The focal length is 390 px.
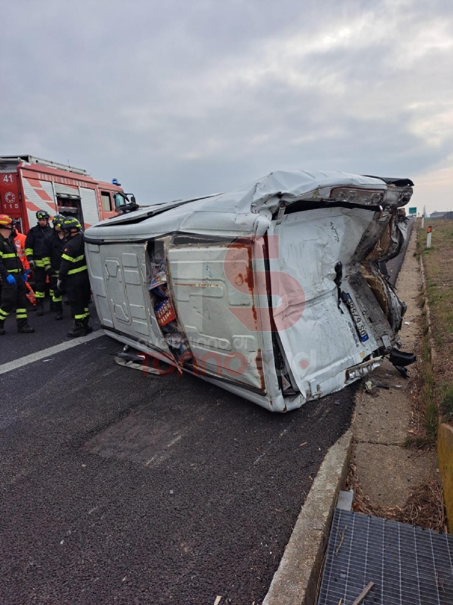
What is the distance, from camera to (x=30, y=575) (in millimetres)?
1935

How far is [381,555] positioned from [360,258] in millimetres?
2977

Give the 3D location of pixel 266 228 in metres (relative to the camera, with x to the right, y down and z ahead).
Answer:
(0.27, -0.51, 2.69)

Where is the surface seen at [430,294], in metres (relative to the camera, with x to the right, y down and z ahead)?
(3.52, -0.14, 6.68)

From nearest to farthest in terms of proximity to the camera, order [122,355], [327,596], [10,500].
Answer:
1. [327,596]
2. [10,500]
3. [122,355]

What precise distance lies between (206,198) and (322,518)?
3.22 metres

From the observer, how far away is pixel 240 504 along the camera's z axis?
91.7 inches

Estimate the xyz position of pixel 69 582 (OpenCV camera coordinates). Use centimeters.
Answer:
(-76, 135, 188)

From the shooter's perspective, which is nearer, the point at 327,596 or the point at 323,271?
the point at 327,596

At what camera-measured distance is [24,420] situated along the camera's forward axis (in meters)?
3.44

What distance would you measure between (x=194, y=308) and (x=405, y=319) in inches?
156

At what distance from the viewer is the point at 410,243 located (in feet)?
58.5

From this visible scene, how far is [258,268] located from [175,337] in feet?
4.58

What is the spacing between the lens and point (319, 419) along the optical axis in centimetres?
321

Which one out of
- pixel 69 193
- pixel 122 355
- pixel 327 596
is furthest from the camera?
pixel 69 193

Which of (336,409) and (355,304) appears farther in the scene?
(355,304)

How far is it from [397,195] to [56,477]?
3668mm

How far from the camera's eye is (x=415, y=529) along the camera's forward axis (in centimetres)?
215

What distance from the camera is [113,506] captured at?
237 centimetres

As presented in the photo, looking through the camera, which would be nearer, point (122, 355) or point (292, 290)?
point (292, 290)

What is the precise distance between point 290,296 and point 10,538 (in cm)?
244

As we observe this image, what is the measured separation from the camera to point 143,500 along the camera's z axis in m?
2.41

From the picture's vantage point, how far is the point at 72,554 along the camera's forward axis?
204 cm
